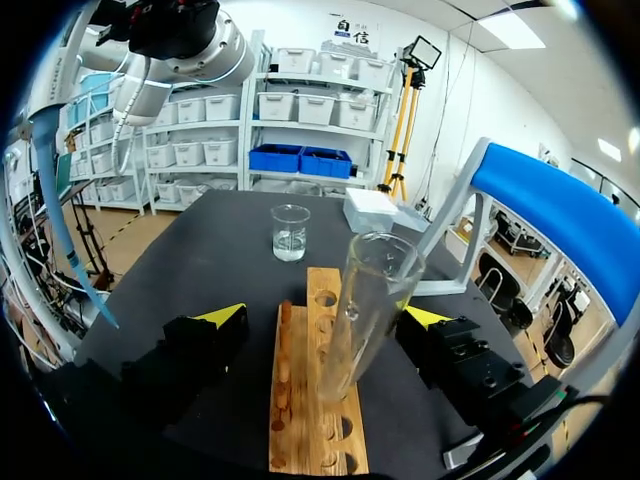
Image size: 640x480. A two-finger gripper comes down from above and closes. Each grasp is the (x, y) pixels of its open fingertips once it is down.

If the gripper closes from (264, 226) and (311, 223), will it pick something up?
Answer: Yes

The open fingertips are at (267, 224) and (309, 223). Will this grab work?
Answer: Yes

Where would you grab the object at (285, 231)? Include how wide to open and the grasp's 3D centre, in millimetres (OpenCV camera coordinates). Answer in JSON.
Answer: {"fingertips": [[264, 226], [314, 229]], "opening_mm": 86, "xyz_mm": [-60, -10, 359]}

